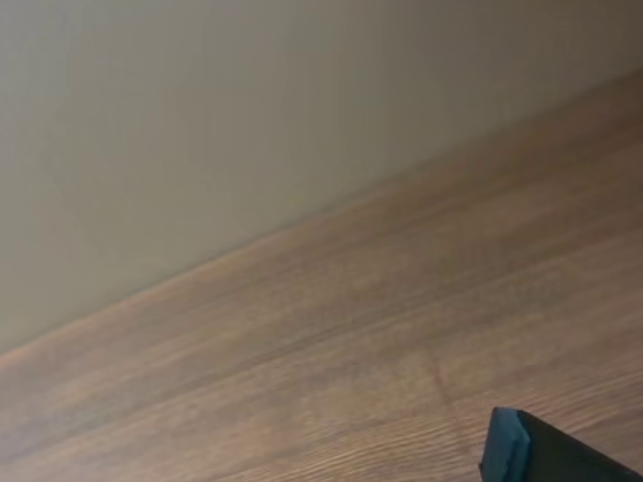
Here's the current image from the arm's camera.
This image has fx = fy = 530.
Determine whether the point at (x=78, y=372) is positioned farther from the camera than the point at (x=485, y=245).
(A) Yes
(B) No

A

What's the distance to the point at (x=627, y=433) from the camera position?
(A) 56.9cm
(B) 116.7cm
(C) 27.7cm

C

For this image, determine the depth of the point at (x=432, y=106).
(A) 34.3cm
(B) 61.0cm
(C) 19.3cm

B

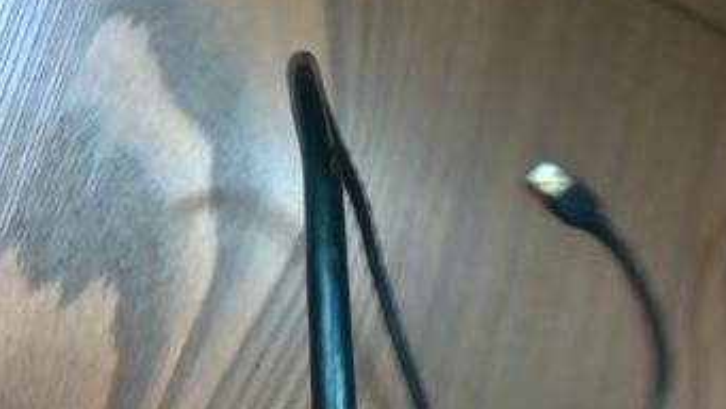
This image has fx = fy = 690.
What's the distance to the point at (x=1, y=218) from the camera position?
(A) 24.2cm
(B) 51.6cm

A

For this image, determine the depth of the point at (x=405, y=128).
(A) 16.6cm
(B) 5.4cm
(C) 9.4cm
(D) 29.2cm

D

